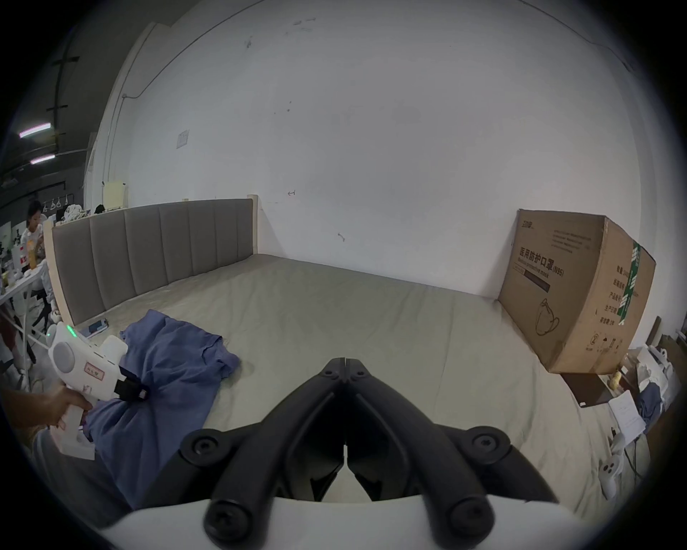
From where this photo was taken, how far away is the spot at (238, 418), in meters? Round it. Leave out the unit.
0.26
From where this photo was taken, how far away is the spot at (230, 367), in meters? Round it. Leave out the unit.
0.37
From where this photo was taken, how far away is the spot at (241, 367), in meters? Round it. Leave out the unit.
0.38
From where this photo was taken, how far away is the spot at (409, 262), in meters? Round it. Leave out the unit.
1.02
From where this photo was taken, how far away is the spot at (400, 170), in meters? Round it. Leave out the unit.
0.90
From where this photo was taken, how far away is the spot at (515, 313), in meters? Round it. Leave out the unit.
0.69
